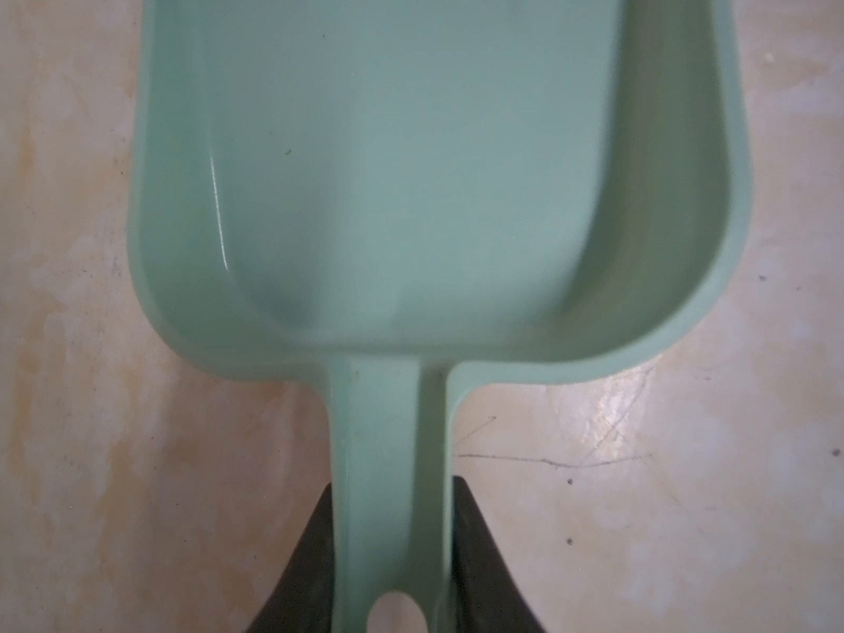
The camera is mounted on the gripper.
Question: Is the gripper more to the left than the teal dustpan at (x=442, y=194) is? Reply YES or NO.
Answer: YES.

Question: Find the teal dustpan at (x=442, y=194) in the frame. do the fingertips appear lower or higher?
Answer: Lower.

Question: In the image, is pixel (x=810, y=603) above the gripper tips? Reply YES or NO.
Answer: NO.

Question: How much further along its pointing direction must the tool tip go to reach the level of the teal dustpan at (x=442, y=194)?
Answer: Around 5.0 cm.

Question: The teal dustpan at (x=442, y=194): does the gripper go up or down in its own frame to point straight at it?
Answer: Up.

